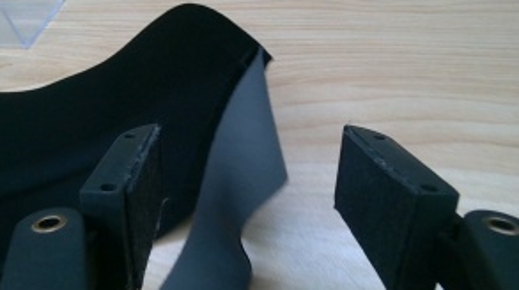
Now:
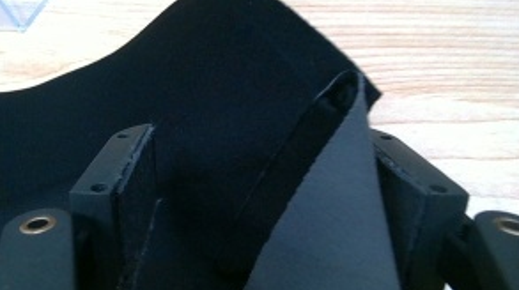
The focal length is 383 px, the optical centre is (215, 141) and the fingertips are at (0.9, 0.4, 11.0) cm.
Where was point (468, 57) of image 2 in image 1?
[361, 59]
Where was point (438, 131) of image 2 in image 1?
[339, 106]
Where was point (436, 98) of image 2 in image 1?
[338, 85]
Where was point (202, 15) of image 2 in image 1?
[172, 32]
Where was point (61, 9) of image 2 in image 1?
[58, 30]
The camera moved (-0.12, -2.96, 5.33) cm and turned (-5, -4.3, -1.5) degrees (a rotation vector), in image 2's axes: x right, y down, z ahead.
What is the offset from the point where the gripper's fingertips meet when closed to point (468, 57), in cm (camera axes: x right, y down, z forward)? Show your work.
Same point in image 1: (361, 59)
Lens distortion: small
Corrected for the turn = (361, 59) rotated by (5, 4.3, 1.5) degrees = (402, 24)
Disparity in x = 402 − 468 = -66 px
Pixels from centre = 402 − 215 = 187 px
Depth = (focal length × move right − pixels from centre × move ahead) / disparity = (383 × (-0.12) − 187 × 5.33) / (-66) = (-45.96 − 996.71) / (-66) = -1042.67 / (-66) = 15.8 cm
Right of the camera ≈ 10.6 cm
Down from the camera ≈ -3.5 cm
Offset = (right, down, depth) − fingertips = (10.6, -3.5, 15.8) − (0.9, 0.4, 11.0) = (9.7, -3.9, 4.8) cm
Would the fingertips close on that exact spot? no
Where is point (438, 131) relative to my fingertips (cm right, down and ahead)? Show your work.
Same point in image 1: (339, 106)
Lens distortion: small
Corrected for the turn = (339, 106) rotated by (5, 4.3, 1.5) degrees = (375, 74)
Disparity in x = 375 − 438 = -63 px
Pixels from centre = 375 − 215 = 160 px
Depth = (focal length × move right − pixels from centre × move ahead) / disparity = (383 × (-0.12) − 160 × 5.33) / (-63) = (-45.96 − 852.8) / (-63) = -898.76 / (-63) = 14.3 cm
Right of the camera = (x − centre x) × depth / focal length = (438 − 215) × 14.3 / 383 = 8.3 cm
Down from the camera = (y − centre y) × depth / focal length = (131 − 141) × 14.3 / 383 = -0.4 cm
Offset = (right, down, depth) − fingertips = (8.3, -0.4, 14.3) − (0.9, 0.4, 11.0) = (7.4, -0.8, 3.3) cm
Would the fingertips close on that exact spot? no
